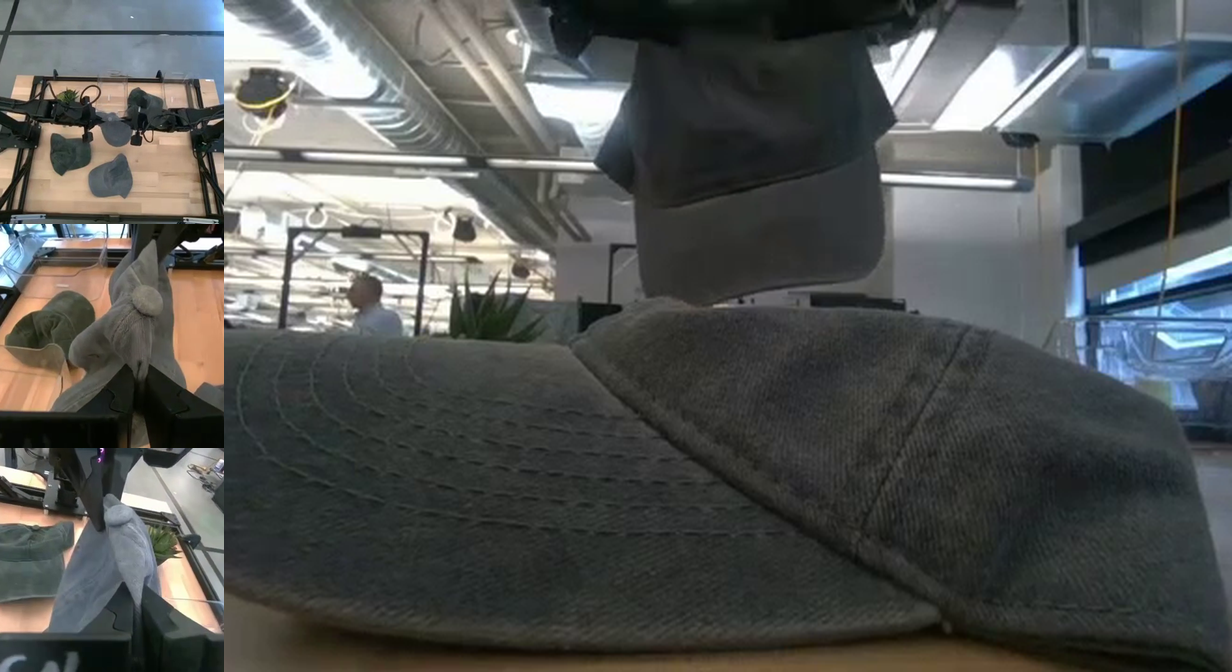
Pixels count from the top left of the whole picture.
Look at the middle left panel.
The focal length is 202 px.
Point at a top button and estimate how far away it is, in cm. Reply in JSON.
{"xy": [147, 298], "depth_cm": 11.1}
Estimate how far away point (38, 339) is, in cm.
44.6
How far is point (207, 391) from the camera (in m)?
0.323
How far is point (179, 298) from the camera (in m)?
0.512
